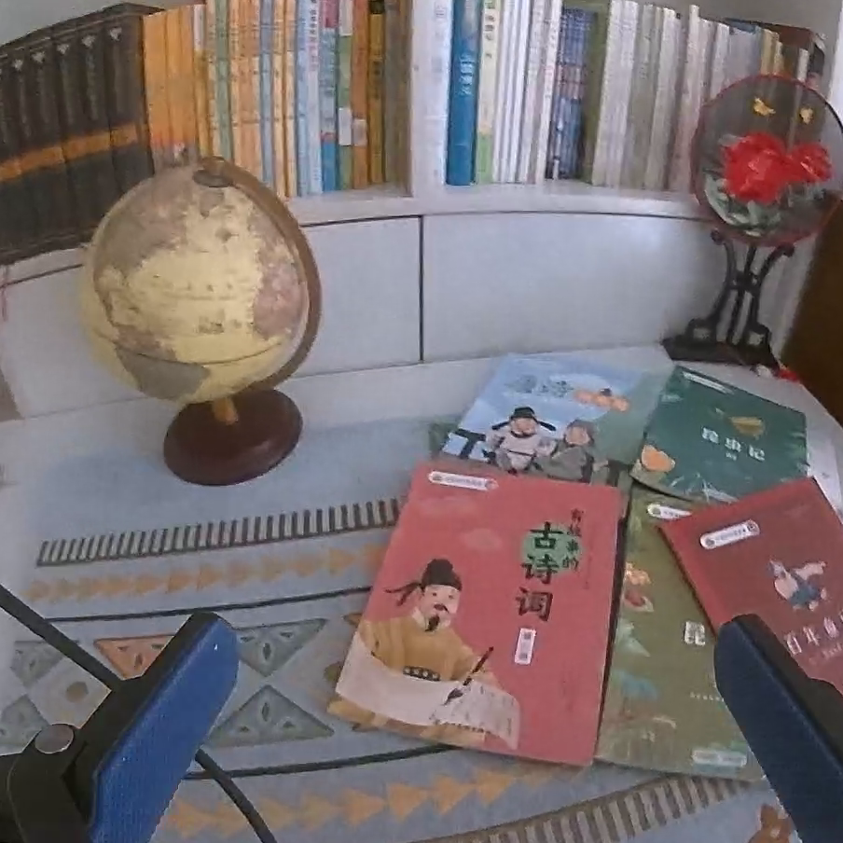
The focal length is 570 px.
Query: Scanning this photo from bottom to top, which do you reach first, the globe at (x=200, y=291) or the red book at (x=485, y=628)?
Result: the red book
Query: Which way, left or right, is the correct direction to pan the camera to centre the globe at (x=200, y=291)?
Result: left
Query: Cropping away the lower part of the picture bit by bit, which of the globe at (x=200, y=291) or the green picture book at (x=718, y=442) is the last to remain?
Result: the globe
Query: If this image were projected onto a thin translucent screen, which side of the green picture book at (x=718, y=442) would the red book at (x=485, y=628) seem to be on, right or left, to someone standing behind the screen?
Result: right
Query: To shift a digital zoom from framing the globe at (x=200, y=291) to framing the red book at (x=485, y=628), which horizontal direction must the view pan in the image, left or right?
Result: right
